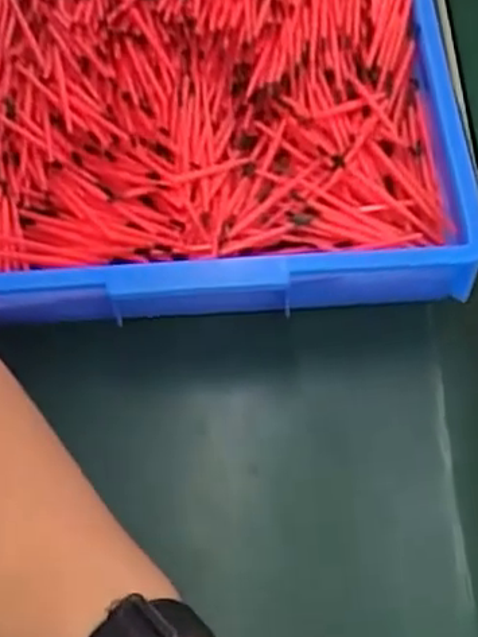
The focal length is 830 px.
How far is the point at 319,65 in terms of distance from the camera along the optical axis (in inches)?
19.95

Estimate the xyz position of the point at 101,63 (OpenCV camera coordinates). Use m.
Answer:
(-0.079, -0.145, 0.505)

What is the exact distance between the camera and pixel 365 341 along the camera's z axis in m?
0.458

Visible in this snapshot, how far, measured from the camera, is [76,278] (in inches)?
16.20

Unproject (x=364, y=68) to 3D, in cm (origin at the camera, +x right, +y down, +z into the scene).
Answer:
(7.3, -14.4, 50.5)

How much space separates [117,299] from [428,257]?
6.08 inches

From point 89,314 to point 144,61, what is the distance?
0.167 meters

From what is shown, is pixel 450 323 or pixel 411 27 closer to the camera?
pixel 450 323

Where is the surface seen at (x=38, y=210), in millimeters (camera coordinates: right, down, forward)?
(-112, -59, 477)

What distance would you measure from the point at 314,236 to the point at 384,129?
83 mm

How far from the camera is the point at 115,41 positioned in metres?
0.509

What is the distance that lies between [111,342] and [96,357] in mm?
15

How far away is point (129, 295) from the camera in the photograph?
417mm

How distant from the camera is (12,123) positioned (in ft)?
1.622

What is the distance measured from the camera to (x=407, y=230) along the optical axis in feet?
1.461

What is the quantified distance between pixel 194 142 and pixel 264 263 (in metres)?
0.122

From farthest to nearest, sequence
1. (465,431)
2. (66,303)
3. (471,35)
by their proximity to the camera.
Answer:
(471,35) → (465,431) → (66,303)

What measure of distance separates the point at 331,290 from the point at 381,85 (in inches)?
5.71

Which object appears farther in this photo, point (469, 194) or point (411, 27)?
point (411, 27)

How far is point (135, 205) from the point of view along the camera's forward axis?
46.7 cm

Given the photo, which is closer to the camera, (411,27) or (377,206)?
(377,206)

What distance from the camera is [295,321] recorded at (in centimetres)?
45.2

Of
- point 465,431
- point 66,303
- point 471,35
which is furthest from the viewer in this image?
point 471,35
